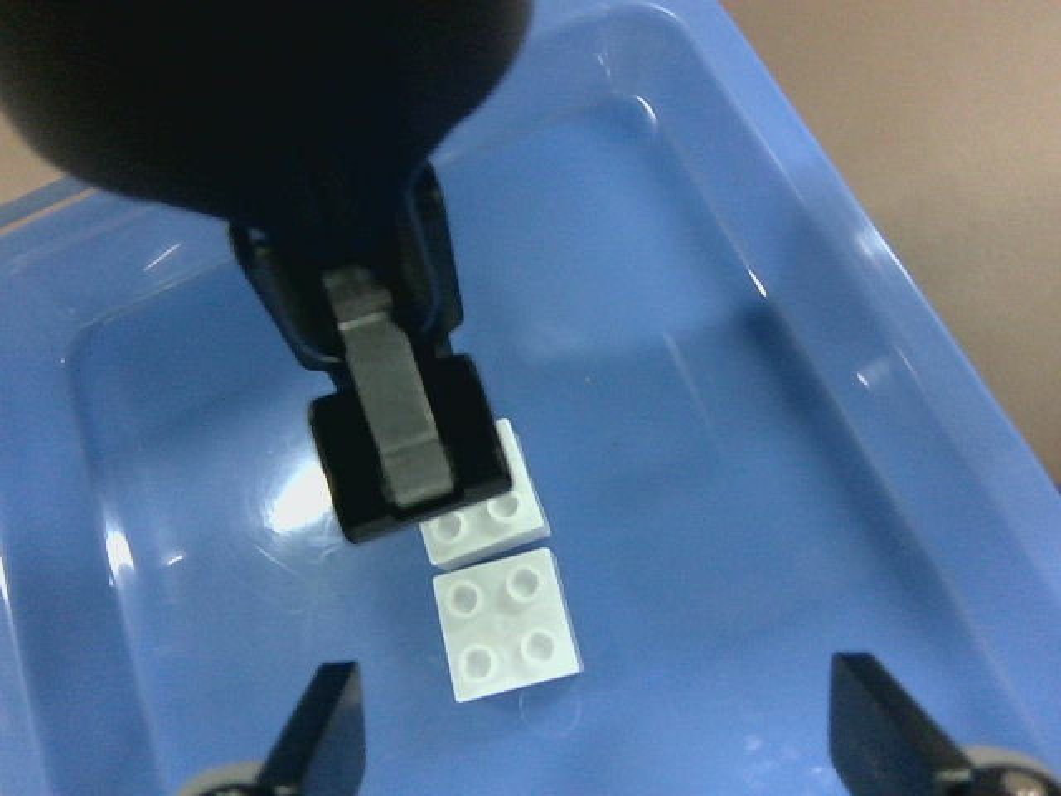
Operator: Tell me how wide the block located at 503,609 is.
Robot: around 0.031 meters
Operator: Estimate how far from the lens the block located at 503,609 is.
Robot: around 0.192 meters
